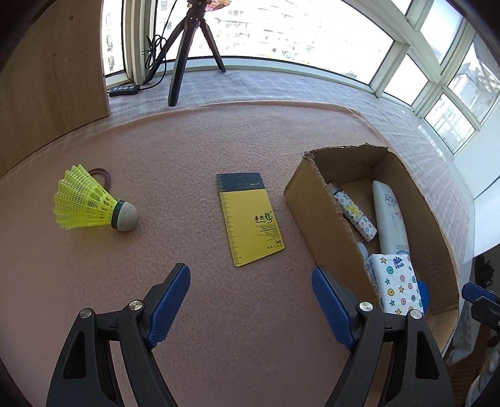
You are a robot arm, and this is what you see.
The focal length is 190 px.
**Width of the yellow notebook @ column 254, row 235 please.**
4.9 centimeters or so.

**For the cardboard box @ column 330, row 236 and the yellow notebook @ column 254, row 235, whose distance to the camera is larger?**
The yellow notebook, by depth.

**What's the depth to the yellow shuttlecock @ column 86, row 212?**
It's about 11.8 centimeters away.

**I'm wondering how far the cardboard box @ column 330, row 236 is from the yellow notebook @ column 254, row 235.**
They're about 7.0 centimeters apart.

